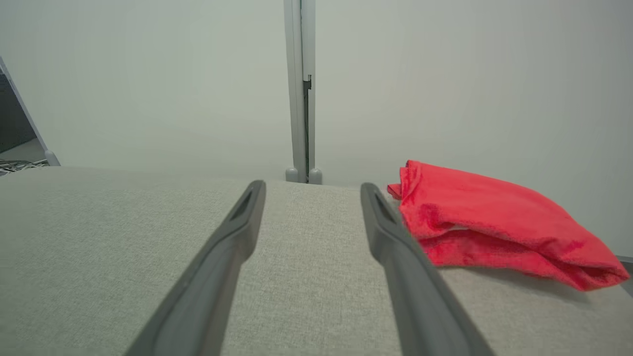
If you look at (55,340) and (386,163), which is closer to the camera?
(55,340)

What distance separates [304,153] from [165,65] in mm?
446

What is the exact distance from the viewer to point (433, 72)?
1.767 feet

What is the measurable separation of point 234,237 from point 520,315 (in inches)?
10.90

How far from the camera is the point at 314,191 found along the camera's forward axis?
40.4 centimetres

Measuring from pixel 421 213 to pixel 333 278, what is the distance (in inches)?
4.42

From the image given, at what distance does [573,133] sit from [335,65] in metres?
0.58

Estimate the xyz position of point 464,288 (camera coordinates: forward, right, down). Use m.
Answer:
(0.235, 0.149, 0.113)

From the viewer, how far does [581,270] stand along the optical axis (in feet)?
0.70

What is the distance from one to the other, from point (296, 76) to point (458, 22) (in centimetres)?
36.7

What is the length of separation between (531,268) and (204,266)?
0.956 feet

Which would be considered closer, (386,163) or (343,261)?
(343,261)

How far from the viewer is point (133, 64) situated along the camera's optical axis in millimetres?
667

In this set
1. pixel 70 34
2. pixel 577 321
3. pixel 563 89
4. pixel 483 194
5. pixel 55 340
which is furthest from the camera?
pixel 70 34

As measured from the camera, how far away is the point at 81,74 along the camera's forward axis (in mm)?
716

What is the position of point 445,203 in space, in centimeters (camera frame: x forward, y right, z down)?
(25.8, 14.0, 3.2)

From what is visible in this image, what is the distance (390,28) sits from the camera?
51.5 centimetres

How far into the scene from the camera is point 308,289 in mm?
232

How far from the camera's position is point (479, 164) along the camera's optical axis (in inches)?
24.35

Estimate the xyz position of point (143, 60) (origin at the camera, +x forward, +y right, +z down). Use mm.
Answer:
(655, -470, -314)

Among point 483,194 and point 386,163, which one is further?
point 386,163

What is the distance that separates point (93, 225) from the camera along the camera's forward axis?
1.018 feet

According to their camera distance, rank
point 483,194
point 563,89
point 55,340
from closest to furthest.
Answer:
point 55,340
point 483,194
point 563,89
